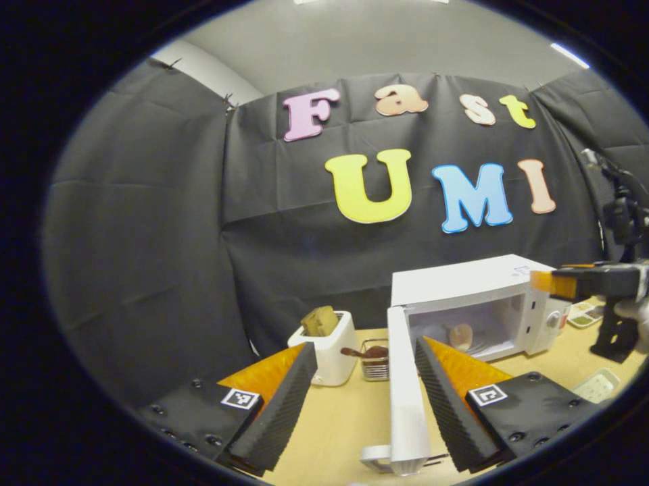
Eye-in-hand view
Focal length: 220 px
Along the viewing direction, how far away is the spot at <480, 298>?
About 0.335 metres
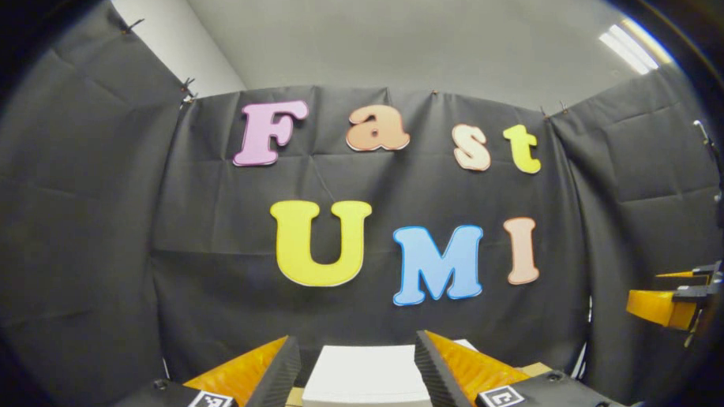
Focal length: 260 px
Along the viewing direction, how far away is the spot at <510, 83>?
About 2.072 metres
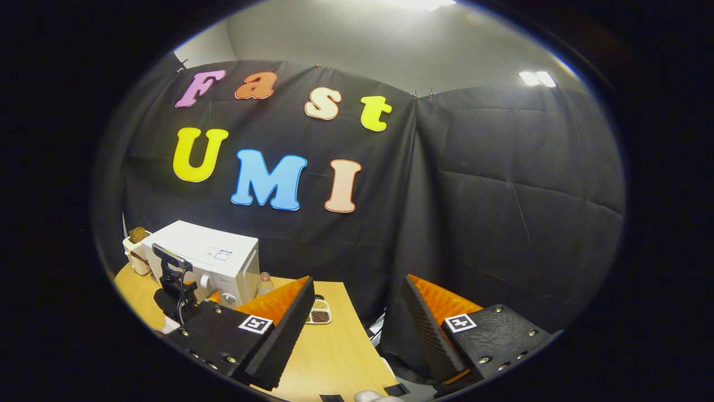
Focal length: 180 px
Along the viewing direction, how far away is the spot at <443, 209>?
About 0.730 metres
